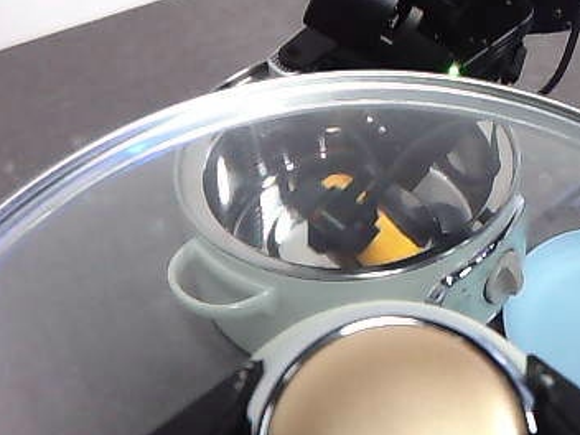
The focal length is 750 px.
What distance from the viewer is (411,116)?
0.797 feet

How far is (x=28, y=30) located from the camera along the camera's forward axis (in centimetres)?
88.6

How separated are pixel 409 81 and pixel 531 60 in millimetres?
586

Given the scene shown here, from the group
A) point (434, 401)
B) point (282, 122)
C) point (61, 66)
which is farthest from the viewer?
point (61, 66)

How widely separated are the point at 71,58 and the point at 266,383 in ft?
2.643

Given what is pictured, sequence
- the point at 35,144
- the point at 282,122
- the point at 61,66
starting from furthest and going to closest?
the point at 61,66 > the point at 35,144 > the point at 282,122

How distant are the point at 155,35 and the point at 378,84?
684 mm

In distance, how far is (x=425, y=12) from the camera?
412 mm

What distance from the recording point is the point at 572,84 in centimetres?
73.3

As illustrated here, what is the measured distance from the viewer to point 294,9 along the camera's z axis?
0.879 meters

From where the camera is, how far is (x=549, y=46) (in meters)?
0.778

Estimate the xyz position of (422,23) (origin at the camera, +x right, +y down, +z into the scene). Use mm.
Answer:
(74, -109, 416)

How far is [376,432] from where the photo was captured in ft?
0.343

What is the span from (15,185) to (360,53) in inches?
16.40

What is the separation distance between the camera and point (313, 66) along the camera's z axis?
0.445 metres

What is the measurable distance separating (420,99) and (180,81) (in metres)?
0.601

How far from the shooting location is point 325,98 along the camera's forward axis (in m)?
0.234

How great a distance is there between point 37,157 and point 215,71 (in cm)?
19.6

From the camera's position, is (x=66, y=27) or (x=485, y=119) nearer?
(x=485, y=119)

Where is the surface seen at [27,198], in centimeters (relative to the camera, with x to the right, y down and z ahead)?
(-6.9, -0.5, 21.1)

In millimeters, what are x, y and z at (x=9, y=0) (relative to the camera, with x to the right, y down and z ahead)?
(-295, -230, 854)
